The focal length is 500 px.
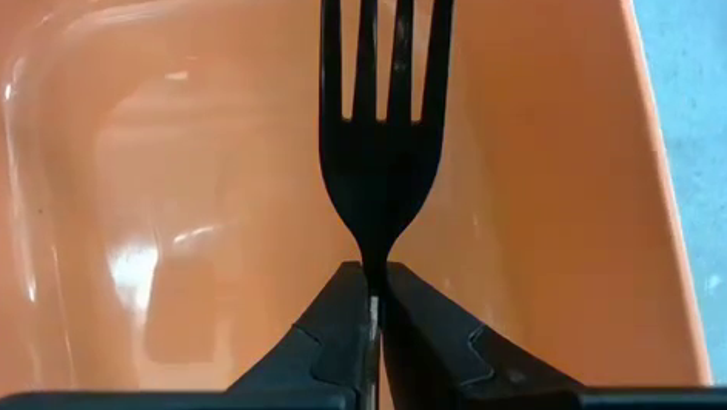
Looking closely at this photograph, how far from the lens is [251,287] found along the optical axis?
0.530ft

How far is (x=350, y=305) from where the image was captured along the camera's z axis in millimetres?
82

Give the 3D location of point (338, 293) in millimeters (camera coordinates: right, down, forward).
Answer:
(-5, 15, 87)

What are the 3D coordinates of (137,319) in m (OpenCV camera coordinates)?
(-0.072, 0.037, 0.155)

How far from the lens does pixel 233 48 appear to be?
16.3cm

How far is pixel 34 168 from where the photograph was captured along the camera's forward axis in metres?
0.154

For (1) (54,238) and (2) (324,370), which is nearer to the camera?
(2) (324,370)

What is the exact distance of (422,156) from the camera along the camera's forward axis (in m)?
0.102

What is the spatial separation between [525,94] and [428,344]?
9.0 centimetres

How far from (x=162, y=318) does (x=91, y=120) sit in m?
0.068

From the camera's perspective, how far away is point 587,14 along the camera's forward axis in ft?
0.378

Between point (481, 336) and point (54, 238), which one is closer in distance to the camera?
point (481, 336)

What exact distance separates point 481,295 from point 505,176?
0.133 ft

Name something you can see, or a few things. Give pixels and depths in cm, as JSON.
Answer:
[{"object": "dark-looking fork", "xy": [379, 170], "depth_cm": 10.1}]

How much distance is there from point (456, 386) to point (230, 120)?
0.125 metres

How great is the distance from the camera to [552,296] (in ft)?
0.475

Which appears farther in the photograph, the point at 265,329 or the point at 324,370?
the point at 265,329

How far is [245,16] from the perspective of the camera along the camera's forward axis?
0.535 feet
